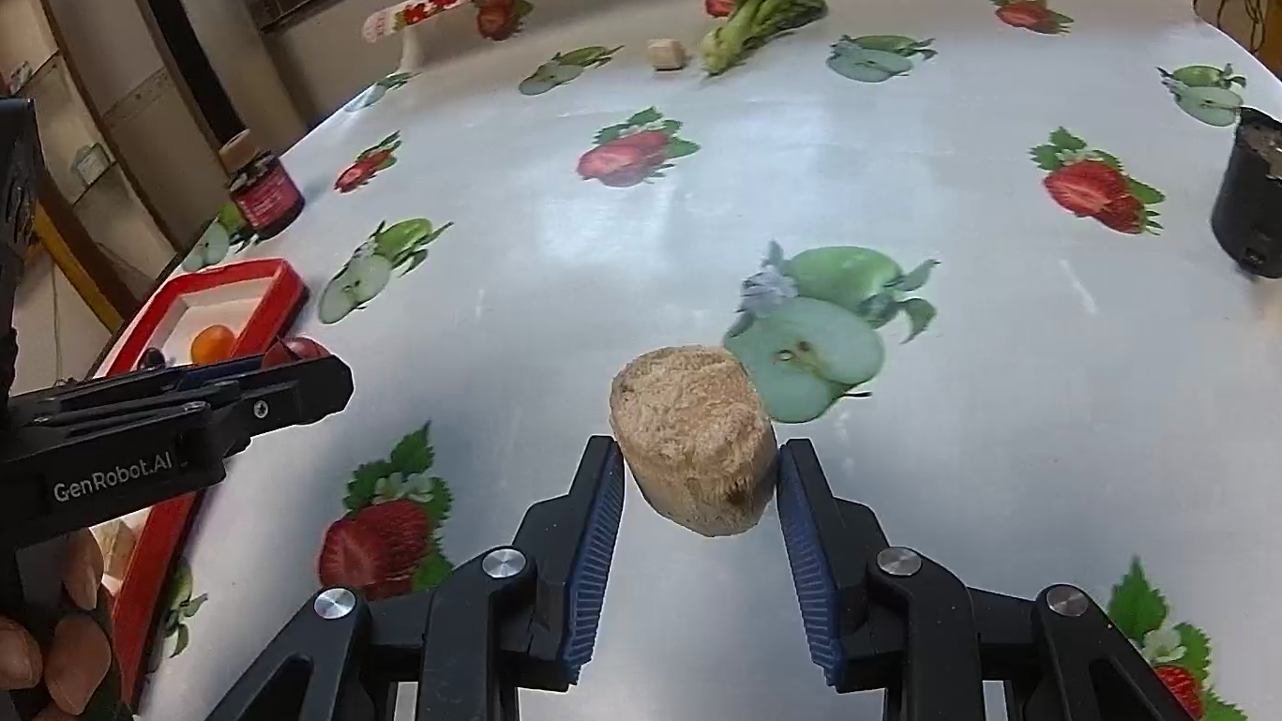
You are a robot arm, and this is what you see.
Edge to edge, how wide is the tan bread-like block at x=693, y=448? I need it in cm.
My estimate is 3.0 cm.
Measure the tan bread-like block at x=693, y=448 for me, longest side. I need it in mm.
44 mm or so.
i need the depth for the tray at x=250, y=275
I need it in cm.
Close to 31.5 cm.
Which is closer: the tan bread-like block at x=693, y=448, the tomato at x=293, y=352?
the tan bread-like block
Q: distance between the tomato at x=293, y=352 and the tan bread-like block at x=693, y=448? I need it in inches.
Approximately 5.7 in.
